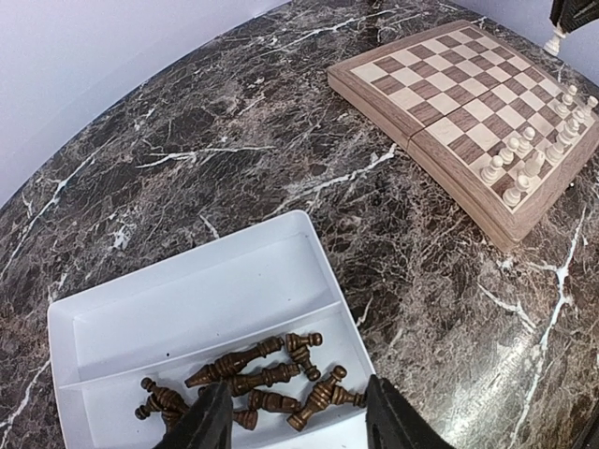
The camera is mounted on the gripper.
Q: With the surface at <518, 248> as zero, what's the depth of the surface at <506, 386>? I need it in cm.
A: Roughly -5.2 cm
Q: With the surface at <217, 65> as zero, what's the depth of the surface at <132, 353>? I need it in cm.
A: Roughly -18.1 cm
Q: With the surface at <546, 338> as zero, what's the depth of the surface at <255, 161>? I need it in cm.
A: Roughly 12.3 cm
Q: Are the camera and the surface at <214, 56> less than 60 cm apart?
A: Yes
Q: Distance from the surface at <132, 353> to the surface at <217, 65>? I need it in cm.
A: Roughly 39.9 cm
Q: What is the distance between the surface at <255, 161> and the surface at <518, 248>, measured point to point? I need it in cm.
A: Roughly 27.9 cm
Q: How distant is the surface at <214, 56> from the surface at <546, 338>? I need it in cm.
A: Roughly 55.4 cm
